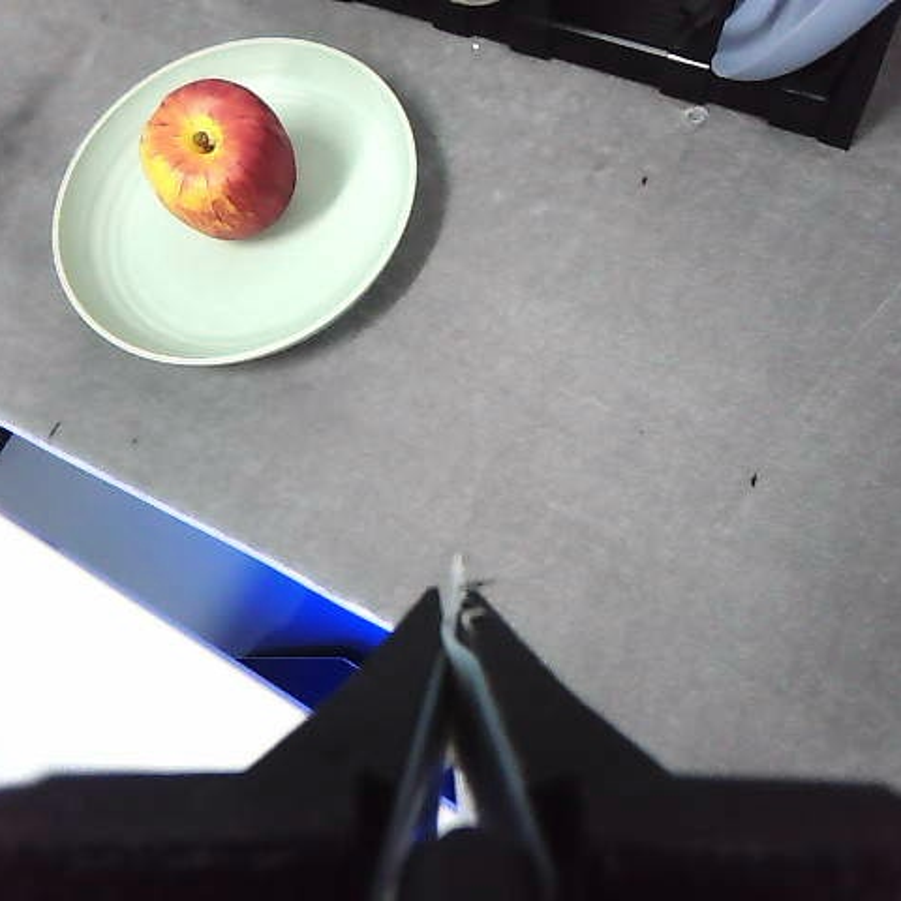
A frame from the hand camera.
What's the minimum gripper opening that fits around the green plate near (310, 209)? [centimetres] 19.9 cm
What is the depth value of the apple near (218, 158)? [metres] 0.403 m
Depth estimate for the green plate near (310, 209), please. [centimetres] 45.9 cm
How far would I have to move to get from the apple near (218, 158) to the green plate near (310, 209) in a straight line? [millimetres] 66 mm
